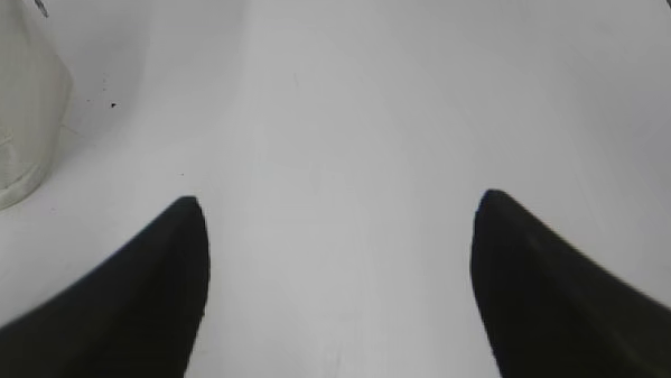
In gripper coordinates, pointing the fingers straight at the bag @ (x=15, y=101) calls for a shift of 8 inches to the left and 2 inches down.
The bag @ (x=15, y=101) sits 12 inches from the gripper's fingertips.
